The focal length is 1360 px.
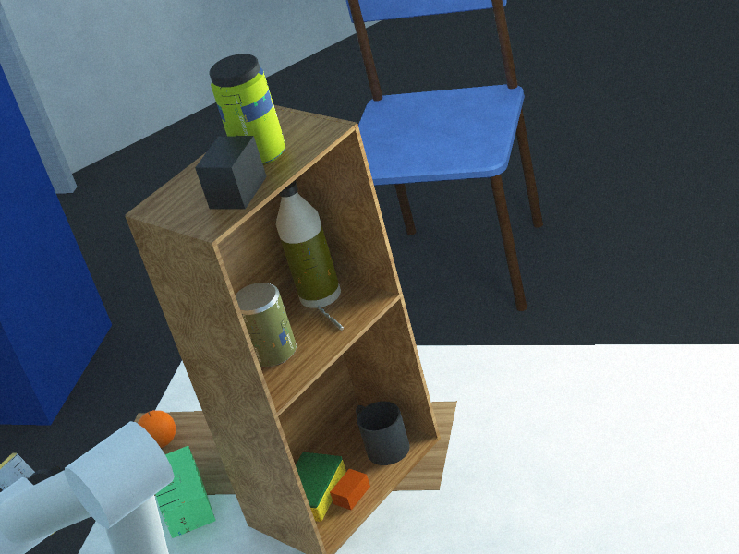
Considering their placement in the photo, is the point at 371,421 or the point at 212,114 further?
the point at 212,114

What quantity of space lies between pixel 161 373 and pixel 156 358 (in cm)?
7.4

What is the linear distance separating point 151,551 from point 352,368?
2.309 feet

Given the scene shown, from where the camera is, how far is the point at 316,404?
231.3 centimetres

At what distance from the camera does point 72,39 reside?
4.614 metres

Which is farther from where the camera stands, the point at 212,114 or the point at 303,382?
the point at 212,114

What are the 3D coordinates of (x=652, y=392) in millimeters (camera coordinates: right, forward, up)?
(475, 2288, -195)

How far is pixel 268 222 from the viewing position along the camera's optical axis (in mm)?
2115

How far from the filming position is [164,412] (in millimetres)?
2450

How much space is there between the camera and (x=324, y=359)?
2039 mm

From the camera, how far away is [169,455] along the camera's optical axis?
234.0 centimetres

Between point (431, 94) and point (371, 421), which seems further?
point (431, 94)

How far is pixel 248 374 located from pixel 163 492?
43.4 centimetres

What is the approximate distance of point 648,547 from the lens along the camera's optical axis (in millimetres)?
2025

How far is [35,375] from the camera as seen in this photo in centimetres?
362.1

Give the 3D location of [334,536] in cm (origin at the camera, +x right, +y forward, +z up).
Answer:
(-5.5, 217.5, -41.5)

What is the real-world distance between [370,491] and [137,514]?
0.667 meters
